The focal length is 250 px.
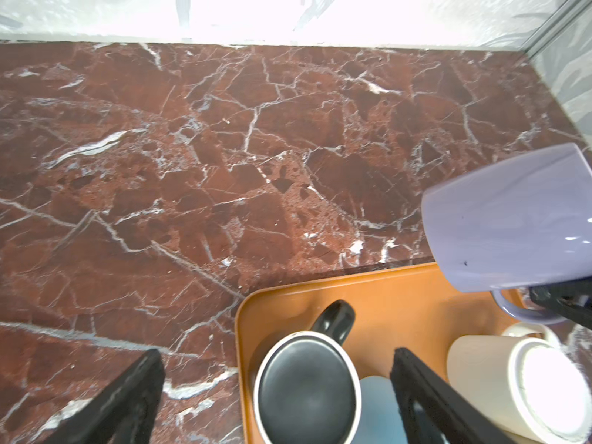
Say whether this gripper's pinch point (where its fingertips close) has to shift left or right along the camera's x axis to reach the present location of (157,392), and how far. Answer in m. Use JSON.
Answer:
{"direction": "left", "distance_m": 0.043}

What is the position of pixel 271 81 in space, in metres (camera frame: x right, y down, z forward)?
(-0.043, -0.221, 0.417)

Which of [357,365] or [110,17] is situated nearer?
[357,365]

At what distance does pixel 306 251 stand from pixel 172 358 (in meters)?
0.19

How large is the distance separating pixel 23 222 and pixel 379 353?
1.420 feet

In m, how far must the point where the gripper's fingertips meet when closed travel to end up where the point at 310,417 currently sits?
0.12

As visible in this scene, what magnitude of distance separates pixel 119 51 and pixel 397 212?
0.49 meters

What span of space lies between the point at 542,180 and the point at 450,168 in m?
0.30

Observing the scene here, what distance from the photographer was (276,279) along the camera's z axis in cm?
30.5

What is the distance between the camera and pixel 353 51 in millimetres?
492

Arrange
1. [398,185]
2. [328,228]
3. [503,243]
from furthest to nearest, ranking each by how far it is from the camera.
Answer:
[398,185] > [328,228] > [503,243]

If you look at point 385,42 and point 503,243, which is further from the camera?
point 385,42

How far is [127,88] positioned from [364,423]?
1.611ft

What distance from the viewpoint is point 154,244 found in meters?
0.28

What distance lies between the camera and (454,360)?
12.09 inches

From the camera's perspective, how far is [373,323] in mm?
311

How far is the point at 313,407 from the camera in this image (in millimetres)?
181

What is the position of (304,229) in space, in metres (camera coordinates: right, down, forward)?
(0.011, 0.010, 0.337)

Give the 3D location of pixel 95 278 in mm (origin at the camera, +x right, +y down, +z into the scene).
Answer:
(-221, 58, 259)

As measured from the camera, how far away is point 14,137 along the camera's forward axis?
0.29 m

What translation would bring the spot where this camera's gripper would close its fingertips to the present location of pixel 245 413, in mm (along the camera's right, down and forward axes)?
(-42, 126, 148)

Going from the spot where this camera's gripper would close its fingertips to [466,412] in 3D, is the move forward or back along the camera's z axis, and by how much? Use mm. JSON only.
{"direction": "back", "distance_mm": 28}

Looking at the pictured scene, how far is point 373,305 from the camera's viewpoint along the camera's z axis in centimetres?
31.9

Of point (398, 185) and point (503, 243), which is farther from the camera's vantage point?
point (398, 185)

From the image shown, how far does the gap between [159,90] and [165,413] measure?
1.284ft

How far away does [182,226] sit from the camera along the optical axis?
0.984 ft

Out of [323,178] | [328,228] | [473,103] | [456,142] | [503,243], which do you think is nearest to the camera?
[503,243]
